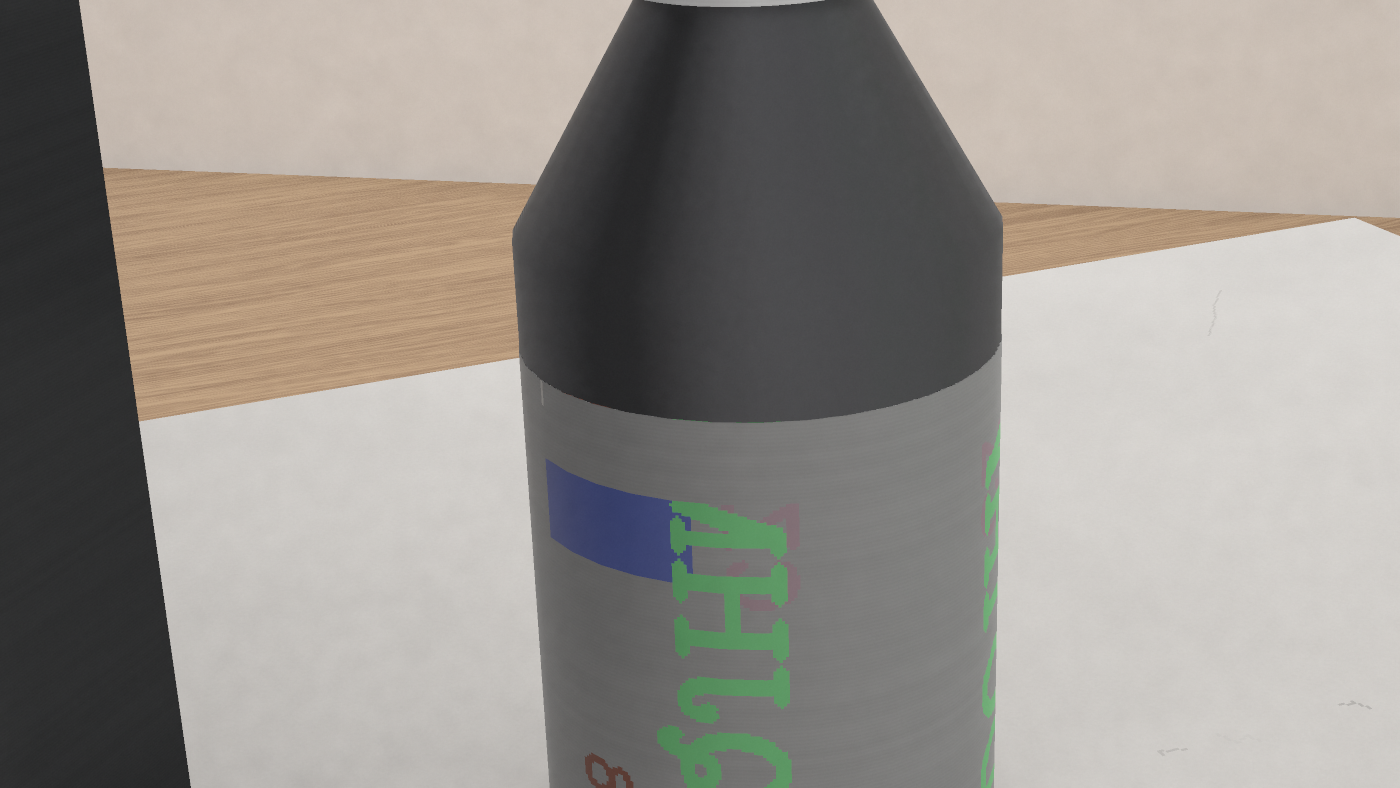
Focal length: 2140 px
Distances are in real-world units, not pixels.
The estimated distance from the point at (x=64, y=446) to the point at (x=636, y=109) is 0.069 meters.
The segment joining the point at (x=760, y=395) and the point at (x=653, y=615) has a length of 0.030 meters.
Checking the point at (x=64, y=446) against the point at (x=1163, y=72), the one with less depth is the point at (x=64, y=446).
The z-distance from the camera to the point at (x=636, y=109) is 0.231 meters.
Of the point at (x=760, y=395) and the point at (x=124, y=268), the one nearer the lens is the point at (x=760, y=395).
The depth of the point at (x=6, y=335) is 0.207 meters.
